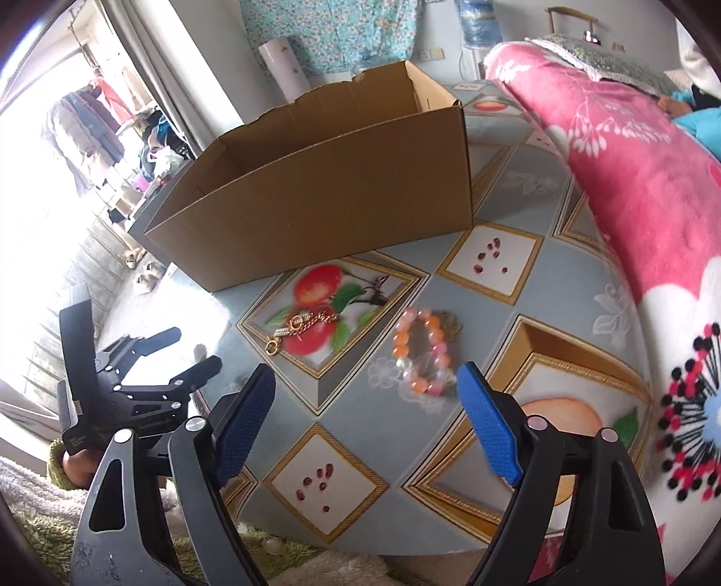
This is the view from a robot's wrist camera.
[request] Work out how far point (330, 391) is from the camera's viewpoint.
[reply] Approximately 18.2 cm.
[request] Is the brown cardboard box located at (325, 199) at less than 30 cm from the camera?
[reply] Yes.
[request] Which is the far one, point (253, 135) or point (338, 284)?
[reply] Point (253, 135).
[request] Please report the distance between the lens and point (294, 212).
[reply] Approximately 19.6 cm.
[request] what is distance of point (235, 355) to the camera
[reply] Approximately 22.8 cm.
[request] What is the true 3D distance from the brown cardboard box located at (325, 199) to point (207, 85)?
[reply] Approximately 177.3 cm.
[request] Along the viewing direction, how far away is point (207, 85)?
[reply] Approximately 109.3 cm.
